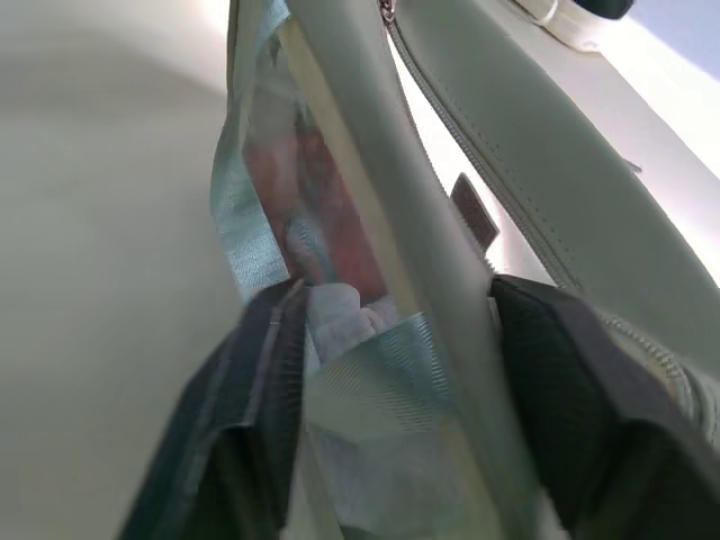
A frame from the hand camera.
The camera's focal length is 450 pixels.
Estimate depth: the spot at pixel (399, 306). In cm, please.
Its depth is about 8.8 cm.
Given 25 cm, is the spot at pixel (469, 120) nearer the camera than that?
yes
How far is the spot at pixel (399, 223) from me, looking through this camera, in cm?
Approximately 8.7 cm.
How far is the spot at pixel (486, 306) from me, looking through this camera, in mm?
87 mm.
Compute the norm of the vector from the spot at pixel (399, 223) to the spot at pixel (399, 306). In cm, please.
~1.6 cm
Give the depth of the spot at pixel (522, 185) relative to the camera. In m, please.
Roughly 0.115 m from the viewpoint.
